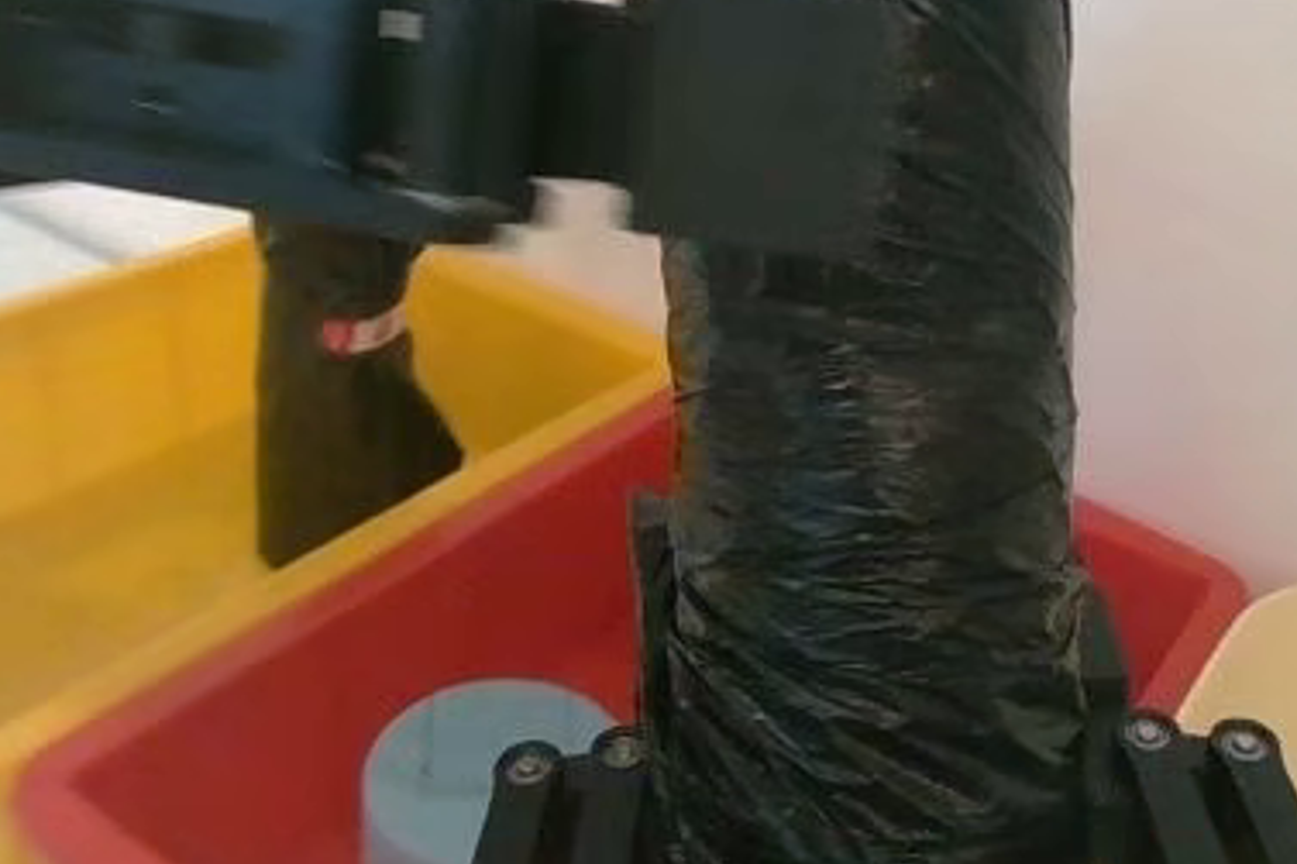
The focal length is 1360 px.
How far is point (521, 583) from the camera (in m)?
0.367
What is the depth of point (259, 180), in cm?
8.8
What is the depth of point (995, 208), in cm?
13.2
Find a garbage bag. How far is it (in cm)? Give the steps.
Location: (349, 435)
Edge pixels: (256, 392), (421, 392)
Size in pixels = 421 − 256 = 165 px
Real size ≈ 4.6 cm
Distance from the camera = focal length × real size / size in pixels = 1360 × 4.6 / 165 = 37.9 cm
